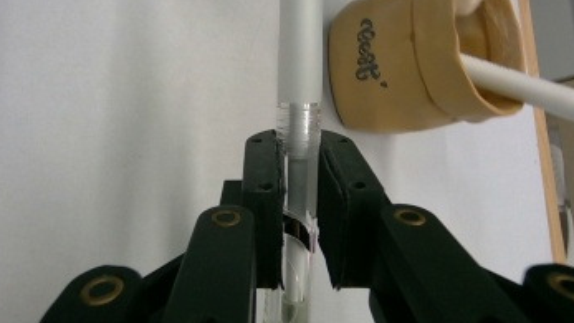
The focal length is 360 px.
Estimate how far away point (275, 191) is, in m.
0.07
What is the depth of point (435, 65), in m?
0.15
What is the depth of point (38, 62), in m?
0.13
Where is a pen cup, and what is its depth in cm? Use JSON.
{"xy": [404, 90], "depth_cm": 17.0}
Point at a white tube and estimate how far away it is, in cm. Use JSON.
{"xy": [566, 101], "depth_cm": 15.6}
